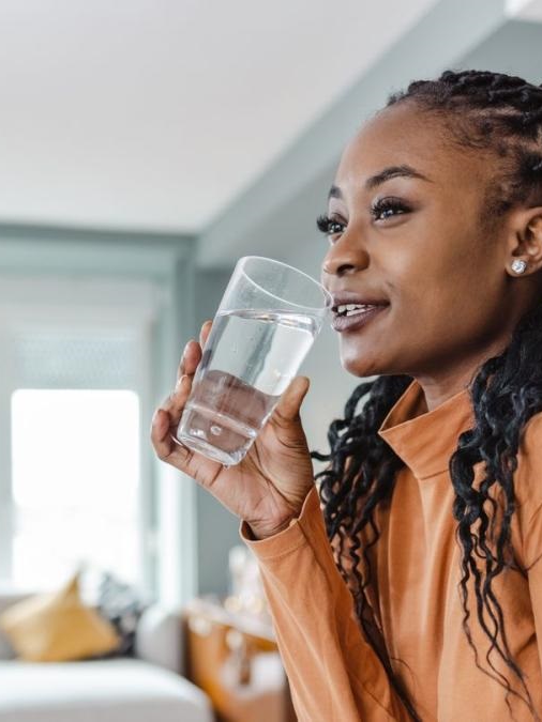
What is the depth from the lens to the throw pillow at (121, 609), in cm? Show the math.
Edge pixels: (114, 573), (114, 656)
Physical size parallel to the image plane: about 38.3 cm
Apparent size = 656 - 573 = 83 px
Focal length: about 1150 px
Depth = focal length * physical size / apparent size = 1150 * 38.3 / 83 = 530.7 cm
